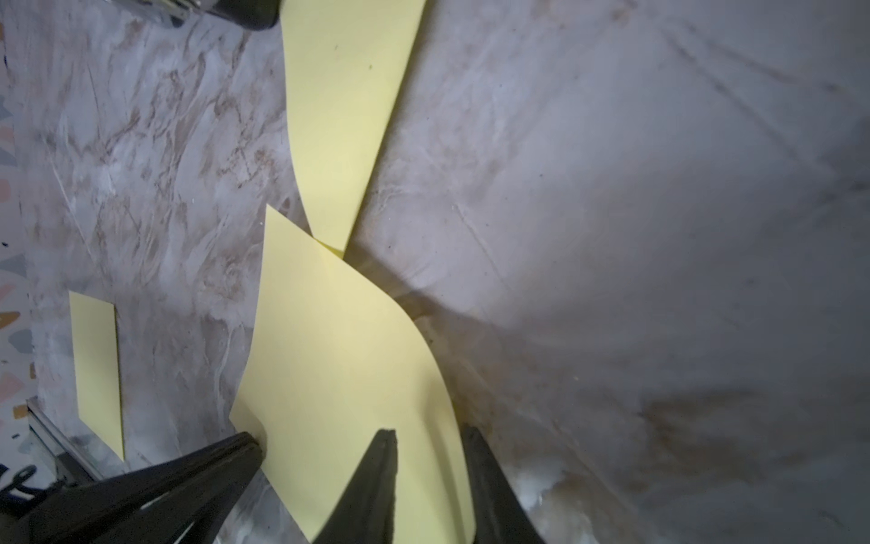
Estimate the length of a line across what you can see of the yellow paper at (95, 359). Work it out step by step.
True span ~ 14.3 cm
Edge pixels: (91, 297), (101, 439)
Span in pixels = sqrt((101 - 91)**2 + (439 - 297)**2) = 142 px
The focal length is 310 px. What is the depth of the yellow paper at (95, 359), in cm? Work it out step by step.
Depth = focal length * true span / span in pixels = 310 * 14.3 / 142 = 31.2 cm
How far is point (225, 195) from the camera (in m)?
0.185
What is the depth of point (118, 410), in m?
0.297
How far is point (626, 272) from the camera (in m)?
0.087
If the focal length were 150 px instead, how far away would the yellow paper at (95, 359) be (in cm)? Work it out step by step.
Depth = focal length * true span / span in pixels = 150 * 14.3 / 142 = 15.1 cm
